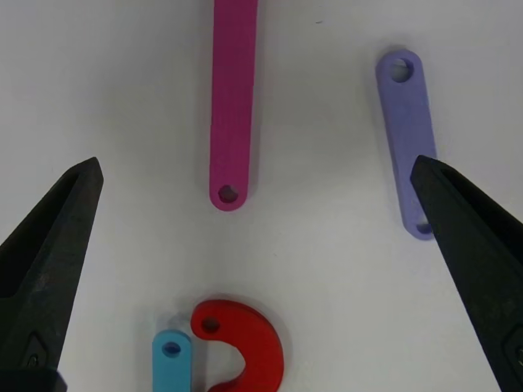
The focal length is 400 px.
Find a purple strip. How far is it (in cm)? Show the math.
Pixel: (406, 134)
Endpoints: (389, 148), (434, 140)
Apparent size = √((434 - 389)² + (148 - 140)²) = 46 px
Real size ≈ 2.0 cm
Distance from the camera = focal length · real size / apparent size = 400 · 2.0 / 46 = 17.4 cm
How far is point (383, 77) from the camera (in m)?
0.17
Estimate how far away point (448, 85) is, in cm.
17.5
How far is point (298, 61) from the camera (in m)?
0.17
